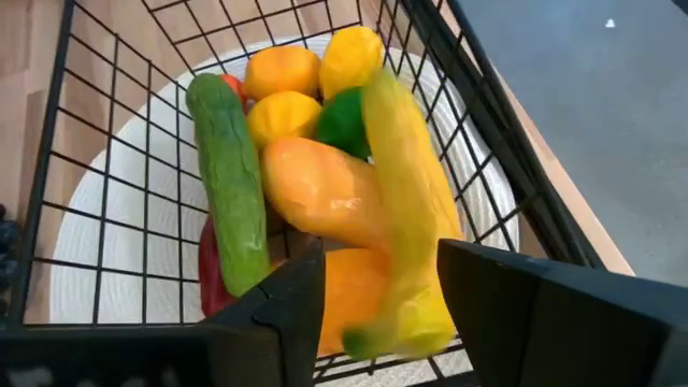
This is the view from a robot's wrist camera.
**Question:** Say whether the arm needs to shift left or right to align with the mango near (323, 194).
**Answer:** Left, that's it.

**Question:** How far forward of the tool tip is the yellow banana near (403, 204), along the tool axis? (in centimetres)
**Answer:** 8.1 centimetres or so.

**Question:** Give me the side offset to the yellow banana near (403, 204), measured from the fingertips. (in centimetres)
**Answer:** Approximately 1.8 centimetres right.

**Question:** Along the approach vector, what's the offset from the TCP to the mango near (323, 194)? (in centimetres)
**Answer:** Estimated 10.8 centimetres.

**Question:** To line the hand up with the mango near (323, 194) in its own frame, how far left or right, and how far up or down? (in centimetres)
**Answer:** It's 2.8 centimetres left and 2.0 centimetres down.

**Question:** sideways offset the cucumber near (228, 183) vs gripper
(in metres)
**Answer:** Close to 0.082 metres left.

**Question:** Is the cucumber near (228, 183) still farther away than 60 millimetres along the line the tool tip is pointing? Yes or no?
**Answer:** Yes.

